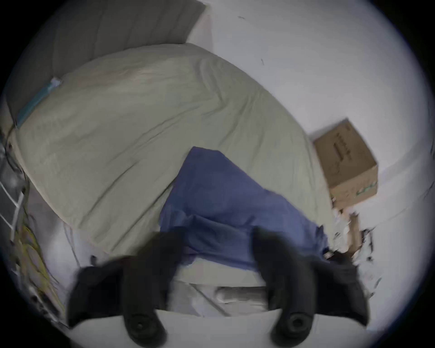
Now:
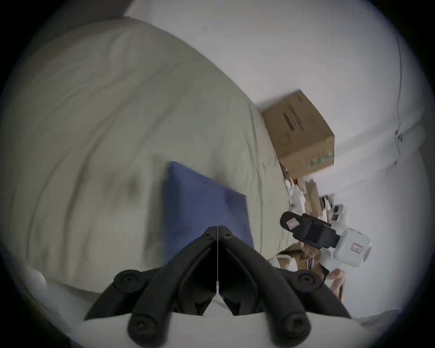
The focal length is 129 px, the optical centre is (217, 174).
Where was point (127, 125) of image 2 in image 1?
[239, 148]
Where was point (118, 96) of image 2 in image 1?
[226, 122]
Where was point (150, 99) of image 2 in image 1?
[247, 129]
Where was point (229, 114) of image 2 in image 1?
[293, 145]
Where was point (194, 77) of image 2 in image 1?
[265, 110]
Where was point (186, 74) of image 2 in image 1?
[260, 107]
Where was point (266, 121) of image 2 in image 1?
[318, 151]
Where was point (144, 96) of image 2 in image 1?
[243, 126]
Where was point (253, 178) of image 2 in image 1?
[311, 202]
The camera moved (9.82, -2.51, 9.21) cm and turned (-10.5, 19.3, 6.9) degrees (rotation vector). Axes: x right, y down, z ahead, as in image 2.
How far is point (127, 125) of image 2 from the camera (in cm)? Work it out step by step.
Match in image 1: (239, 148)
Lens distortion: too large to triangulate
Depth by eye ~ 17.4 cm
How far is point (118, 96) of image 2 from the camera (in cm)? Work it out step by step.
Match in image 1: (226, 122)
Lens distortion: too large to triangulate
Depth by eye ~ 16.7 cm
